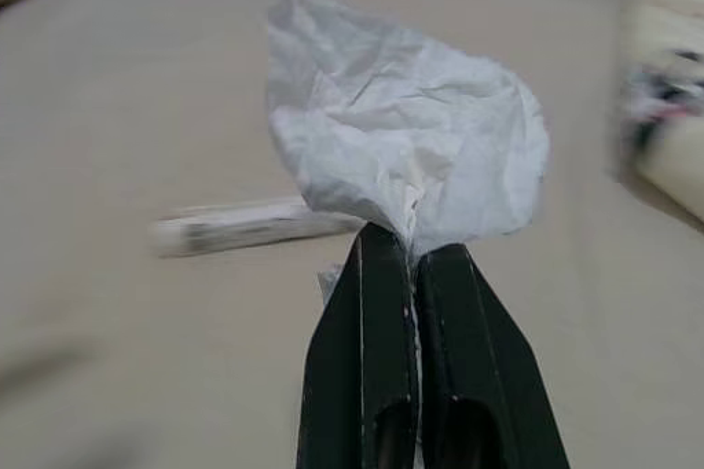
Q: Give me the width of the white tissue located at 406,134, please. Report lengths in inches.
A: 2.7 in
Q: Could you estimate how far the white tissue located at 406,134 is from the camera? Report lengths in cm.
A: 12.6 cm
